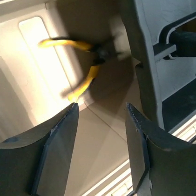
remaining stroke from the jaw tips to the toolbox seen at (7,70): 10.6 cm
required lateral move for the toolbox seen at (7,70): left
